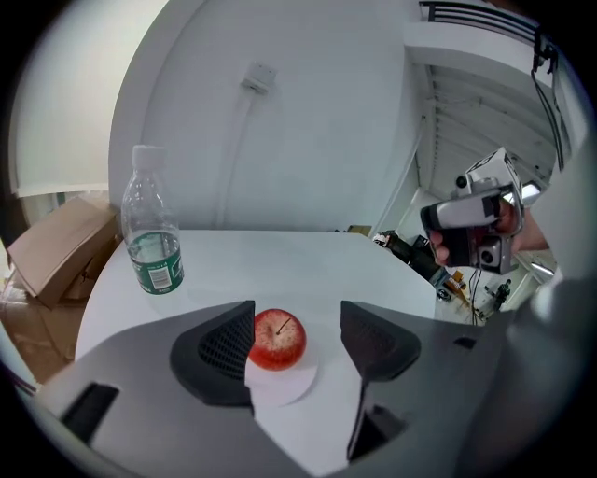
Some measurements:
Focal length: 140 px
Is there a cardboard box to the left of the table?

Yes, there is.

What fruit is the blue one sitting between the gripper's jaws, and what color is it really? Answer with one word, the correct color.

Red

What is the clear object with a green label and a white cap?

It is a plastic bottle.

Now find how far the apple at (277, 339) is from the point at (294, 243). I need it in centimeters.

about 36.1 centimetres

